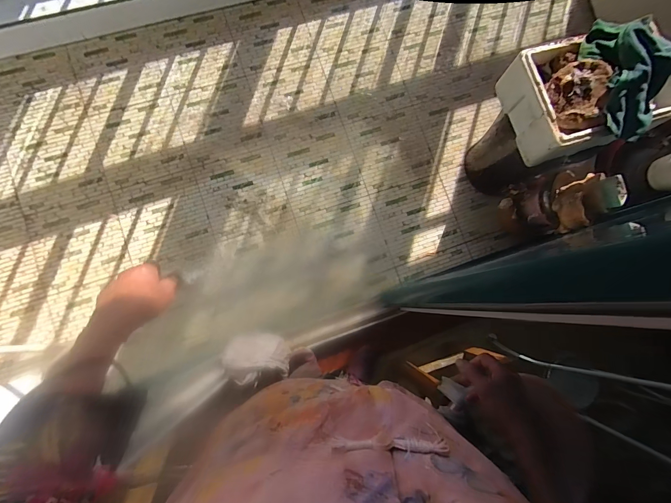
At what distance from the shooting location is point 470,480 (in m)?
0.210

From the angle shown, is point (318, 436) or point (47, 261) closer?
point (318, 436)

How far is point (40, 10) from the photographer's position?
1.294 meters

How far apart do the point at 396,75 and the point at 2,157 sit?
1514 mm

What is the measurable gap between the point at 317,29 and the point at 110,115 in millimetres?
872

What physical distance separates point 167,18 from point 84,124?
51.4 centimetres

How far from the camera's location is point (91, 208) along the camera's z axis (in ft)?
4.237

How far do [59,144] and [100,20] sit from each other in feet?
1.601

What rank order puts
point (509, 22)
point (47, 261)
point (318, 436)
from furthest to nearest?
point (509, 22)
point (47, 261)
point (318, 436)

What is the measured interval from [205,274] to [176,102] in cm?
65.8

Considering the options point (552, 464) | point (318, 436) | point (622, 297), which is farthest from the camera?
point (552, 464)

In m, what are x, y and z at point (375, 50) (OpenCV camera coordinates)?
(0.168, -0.828, 1.450)

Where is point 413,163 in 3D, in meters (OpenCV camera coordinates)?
(0.314, -0.351, 1.379)

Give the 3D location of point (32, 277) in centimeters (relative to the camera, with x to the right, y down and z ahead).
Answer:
(-105.1, 9.1, 124.8)

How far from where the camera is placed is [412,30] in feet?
4.881

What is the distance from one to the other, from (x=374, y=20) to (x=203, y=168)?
0.931 m

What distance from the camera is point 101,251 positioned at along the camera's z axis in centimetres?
127.5

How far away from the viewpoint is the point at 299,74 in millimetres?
1412

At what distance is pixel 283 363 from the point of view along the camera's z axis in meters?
1.116

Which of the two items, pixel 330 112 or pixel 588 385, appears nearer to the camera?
pixel 588 385

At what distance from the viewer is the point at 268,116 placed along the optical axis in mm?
1383

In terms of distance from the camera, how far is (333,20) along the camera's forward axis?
1.460 meters

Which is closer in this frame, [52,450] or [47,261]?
[52,450]
